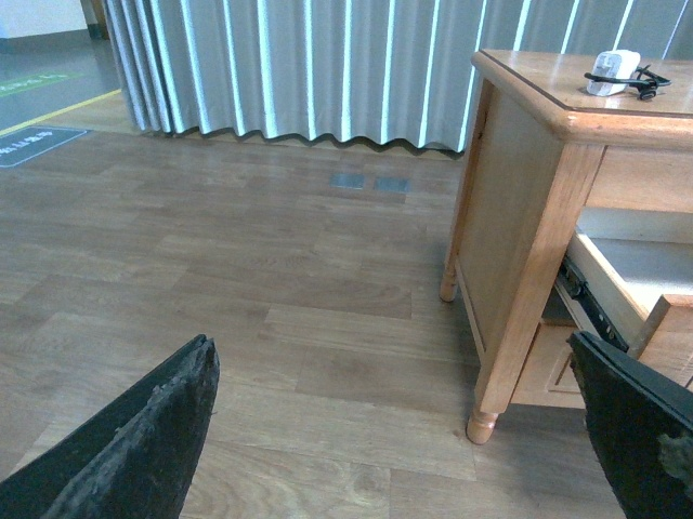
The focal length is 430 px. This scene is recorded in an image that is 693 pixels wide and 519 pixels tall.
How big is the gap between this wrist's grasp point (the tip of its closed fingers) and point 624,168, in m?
0.41

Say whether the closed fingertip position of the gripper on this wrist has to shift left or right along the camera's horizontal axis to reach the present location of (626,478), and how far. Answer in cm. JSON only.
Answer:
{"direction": "right", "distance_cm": 4.3}

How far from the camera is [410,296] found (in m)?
1.01

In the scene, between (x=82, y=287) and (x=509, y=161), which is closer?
(x=509, y=161)

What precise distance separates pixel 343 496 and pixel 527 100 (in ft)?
1.82

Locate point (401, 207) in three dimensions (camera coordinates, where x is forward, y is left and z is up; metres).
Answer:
(1.420, -0.181, 0.193)

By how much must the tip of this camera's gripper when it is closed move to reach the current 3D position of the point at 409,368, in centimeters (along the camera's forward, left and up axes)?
(71.6, -11.0, -17.6)

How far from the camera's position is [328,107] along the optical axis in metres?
1.86

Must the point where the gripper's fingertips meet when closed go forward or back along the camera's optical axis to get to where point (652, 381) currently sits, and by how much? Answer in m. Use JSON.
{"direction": "back", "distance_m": 0.023}

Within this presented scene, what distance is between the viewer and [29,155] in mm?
1761

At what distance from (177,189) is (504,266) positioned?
1255 mm

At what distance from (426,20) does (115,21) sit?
1220mm

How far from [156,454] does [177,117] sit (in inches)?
84.05

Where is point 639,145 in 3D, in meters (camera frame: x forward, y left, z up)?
(0.385, -0.264, 0.108)

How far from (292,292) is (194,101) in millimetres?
1314

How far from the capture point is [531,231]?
0.47 meters

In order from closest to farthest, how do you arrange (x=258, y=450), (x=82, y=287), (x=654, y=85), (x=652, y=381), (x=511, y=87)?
1. (x=652, y=381)
2. (x=654, y=85)
3. (x=511, y=87)
4. (x=258, y=450)
5. (x=82, y=287)

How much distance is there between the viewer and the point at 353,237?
1.25 metres

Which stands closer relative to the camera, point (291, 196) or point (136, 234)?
point (136, 234)

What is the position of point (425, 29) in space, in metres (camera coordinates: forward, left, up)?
(1.634, -0.301, 0.900)

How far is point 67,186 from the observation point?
150.6 centimetres

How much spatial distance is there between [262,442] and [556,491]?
440 mm

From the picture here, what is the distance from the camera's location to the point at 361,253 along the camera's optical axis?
117.1 centimetres

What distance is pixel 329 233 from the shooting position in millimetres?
1267

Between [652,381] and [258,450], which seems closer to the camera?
[652,381]

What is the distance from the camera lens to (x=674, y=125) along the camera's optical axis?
1.228 ft

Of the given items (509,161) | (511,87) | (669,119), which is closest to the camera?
(669,119)
